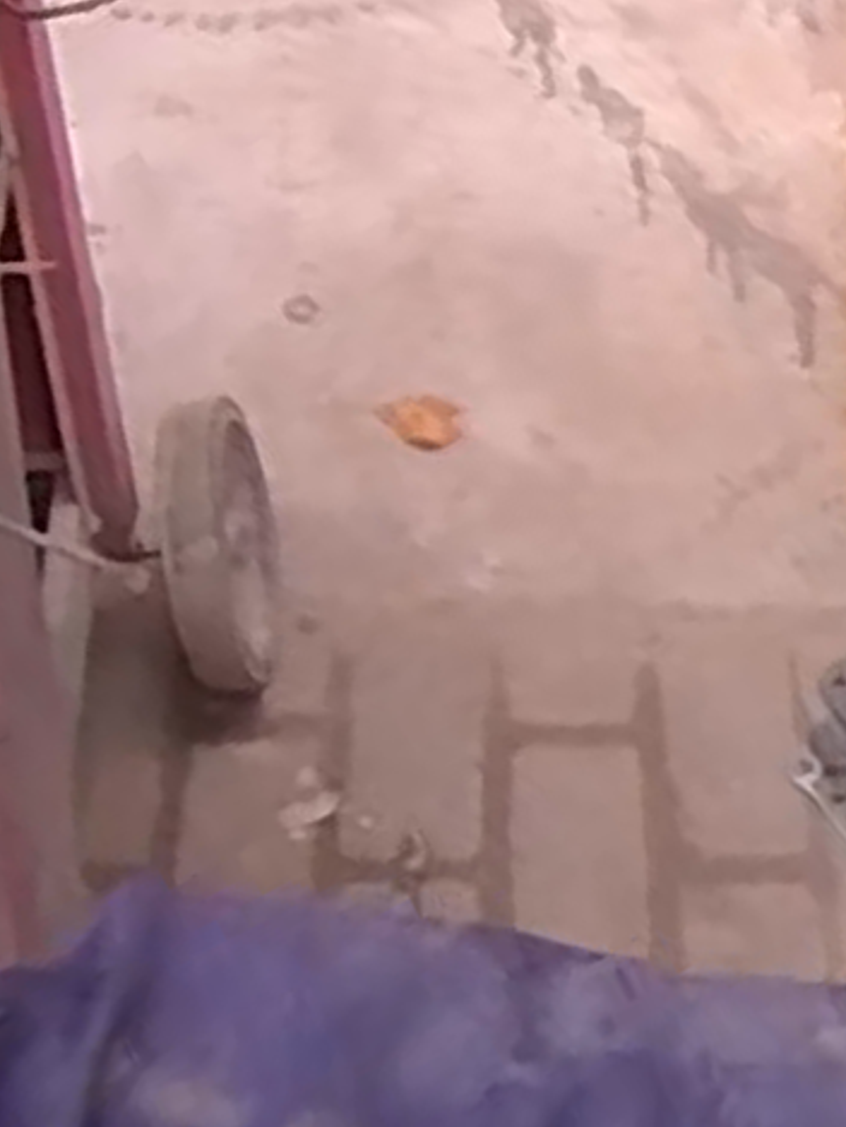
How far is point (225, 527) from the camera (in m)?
1.125
